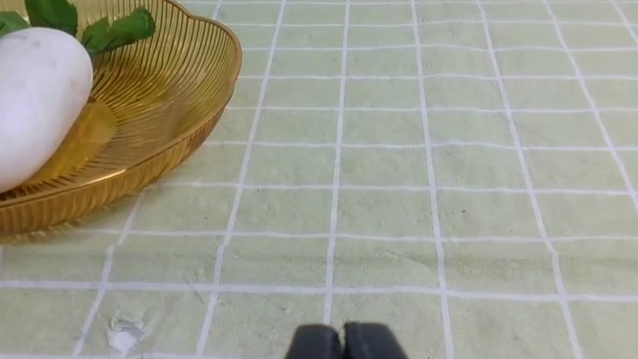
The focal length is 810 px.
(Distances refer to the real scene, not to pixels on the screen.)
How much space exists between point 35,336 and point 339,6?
14.62 inches

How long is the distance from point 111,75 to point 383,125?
6.99 inches

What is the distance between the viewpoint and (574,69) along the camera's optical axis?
526mm

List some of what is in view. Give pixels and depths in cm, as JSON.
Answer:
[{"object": "small white fleck", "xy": [124, 333], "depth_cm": 33.5}, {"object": "amber-yellow plate", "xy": [165, 79], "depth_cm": 51.1}]

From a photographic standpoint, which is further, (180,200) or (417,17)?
(417,17)

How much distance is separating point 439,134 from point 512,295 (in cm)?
13.5

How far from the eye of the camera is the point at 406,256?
373mm

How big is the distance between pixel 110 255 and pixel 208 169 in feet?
0.27

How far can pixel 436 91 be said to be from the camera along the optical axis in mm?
505

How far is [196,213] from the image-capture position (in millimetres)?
402

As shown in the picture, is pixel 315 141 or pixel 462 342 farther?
pixel 315 141

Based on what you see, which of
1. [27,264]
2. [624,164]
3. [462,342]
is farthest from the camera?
[624,164]

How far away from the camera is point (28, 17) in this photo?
1.639 feet

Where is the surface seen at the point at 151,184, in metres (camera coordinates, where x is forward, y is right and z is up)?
(0.422, -0.087, -0.003)

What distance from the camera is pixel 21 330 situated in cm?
33.7

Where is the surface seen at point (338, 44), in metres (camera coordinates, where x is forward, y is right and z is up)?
(0.567, 0.014, 0.095)

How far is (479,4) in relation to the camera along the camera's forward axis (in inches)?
24.36

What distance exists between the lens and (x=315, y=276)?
363mm
